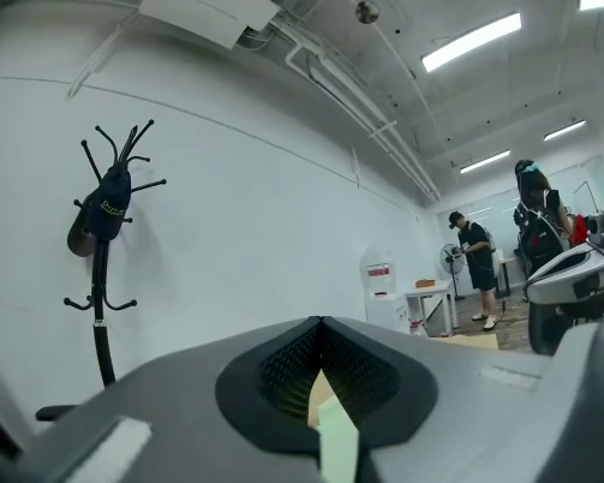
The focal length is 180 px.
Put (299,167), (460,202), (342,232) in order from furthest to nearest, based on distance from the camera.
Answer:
1. (460,202)
2. (342,232)
3. (299,167)

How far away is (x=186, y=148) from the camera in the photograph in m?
0.85

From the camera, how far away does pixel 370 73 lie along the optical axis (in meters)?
1.72

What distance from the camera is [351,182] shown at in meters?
1.91

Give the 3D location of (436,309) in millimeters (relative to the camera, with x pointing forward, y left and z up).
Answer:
(3088, -2746, -1453)

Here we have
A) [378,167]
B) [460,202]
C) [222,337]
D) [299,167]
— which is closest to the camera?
[222,337]

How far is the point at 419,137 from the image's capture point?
9.636ft

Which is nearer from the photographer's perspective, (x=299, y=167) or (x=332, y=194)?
(x=299, y=167)

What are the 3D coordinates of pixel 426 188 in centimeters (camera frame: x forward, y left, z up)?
(322.6, -262.3, 111.4)

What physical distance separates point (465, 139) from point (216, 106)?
449.9 cm

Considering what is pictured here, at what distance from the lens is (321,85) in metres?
1.29

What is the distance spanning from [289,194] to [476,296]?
4.73 m

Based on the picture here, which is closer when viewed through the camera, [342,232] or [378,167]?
[342,232]

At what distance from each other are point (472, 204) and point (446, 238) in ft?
3.50

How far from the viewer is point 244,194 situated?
1044 mm

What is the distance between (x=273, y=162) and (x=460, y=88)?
3215 mm

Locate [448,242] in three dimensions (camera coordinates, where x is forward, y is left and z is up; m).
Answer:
(3.798, -3.706, -0.058)

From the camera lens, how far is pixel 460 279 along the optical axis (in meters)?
3.46

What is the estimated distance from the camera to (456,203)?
3461 mm

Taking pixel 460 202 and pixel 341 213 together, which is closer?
pixel 341 213

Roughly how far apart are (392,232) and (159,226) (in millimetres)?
2498

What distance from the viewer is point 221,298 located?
0.84 metres

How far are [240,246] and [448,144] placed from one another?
178.12 inches
